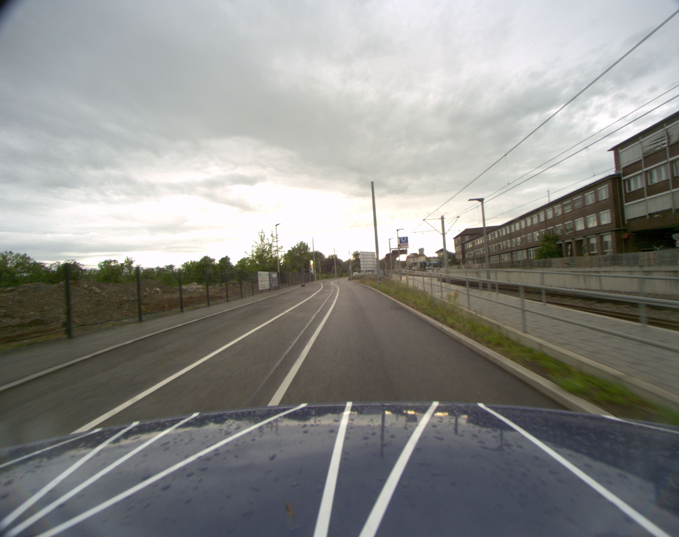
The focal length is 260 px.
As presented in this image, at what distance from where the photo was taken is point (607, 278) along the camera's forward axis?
1351 cm

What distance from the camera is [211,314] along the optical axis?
463 inches

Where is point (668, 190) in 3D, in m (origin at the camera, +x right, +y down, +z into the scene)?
(41.02, -9.66, 30.40)

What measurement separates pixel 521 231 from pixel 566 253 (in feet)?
58.3

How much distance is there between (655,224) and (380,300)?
43365mm

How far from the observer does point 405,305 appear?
11.5 m

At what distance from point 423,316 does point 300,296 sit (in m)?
13.3

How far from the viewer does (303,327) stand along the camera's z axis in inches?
319

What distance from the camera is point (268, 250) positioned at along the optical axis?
61.4 m

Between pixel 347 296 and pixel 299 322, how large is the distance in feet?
31.0

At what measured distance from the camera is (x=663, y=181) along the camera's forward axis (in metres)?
30.8

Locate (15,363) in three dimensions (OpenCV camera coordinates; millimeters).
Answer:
(-6908, 2025, 5712)

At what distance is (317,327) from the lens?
7.87 m

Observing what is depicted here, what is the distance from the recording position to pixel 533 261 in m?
58.7

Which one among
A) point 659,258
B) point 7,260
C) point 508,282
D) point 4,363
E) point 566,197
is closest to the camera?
point 4,363

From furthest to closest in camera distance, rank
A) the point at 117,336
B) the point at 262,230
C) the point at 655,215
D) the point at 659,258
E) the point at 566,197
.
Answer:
the point at 262,230
the point at 566,197
the point at 655,215
the point at 659,258
the point at 117,336

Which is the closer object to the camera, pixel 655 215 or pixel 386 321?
pixel 386 321

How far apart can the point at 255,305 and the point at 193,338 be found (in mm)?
7649

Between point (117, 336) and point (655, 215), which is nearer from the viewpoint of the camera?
point (117, 336)

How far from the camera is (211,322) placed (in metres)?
9.75

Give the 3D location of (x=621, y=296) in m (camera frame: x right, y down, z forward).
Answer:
(14.02, 1.39, 12.09)

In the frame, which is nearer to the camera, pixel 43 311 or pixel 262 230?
pixel 43 311

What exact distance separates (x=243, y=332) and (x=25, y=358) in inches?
179
